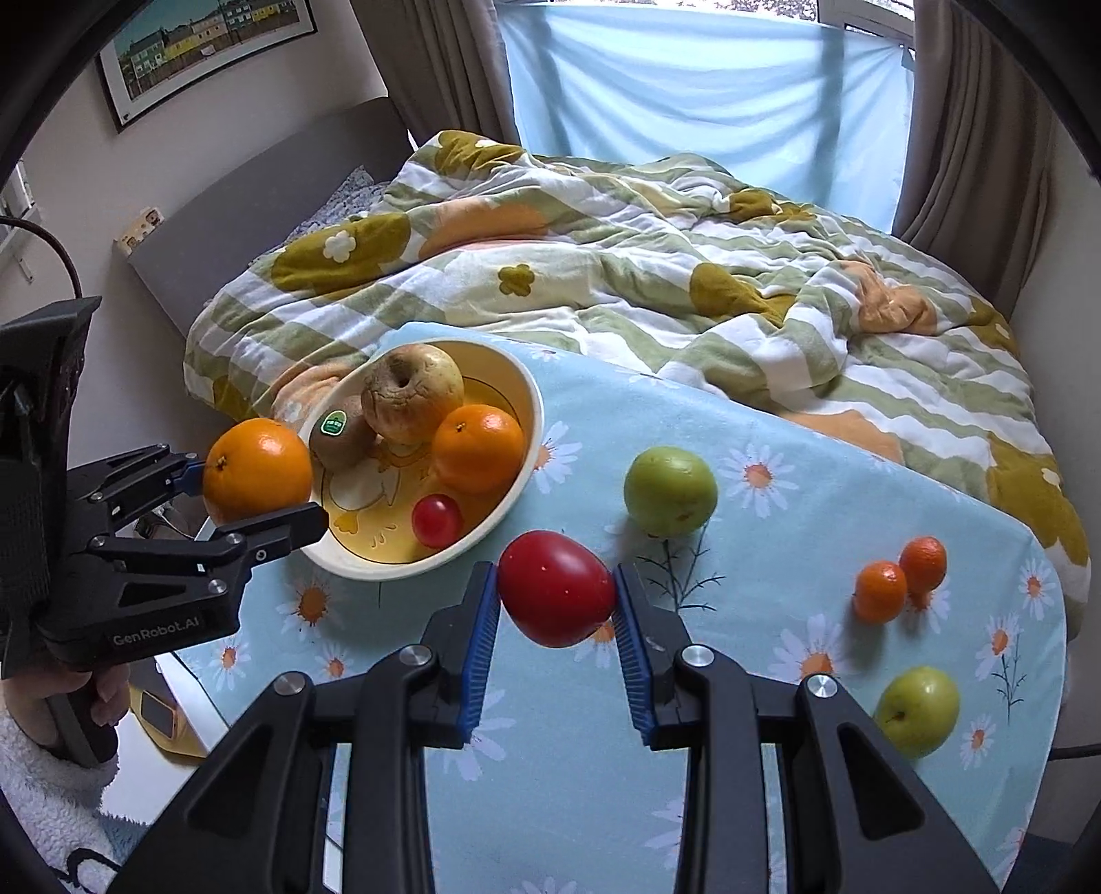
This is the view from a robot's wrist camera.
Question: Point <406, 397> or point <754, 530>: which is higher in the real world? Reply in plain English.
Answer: Of point <406, 397> and point <754, 530>, point <406, 397> is higher.

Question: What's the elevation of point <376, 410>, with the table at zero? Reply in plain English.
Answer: Relative to the table, the height of point <376, 410> is 5.8 centimetres.

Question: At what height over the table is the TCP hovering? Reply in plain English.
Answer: The fingertips are 10.9 centimetres off the table.

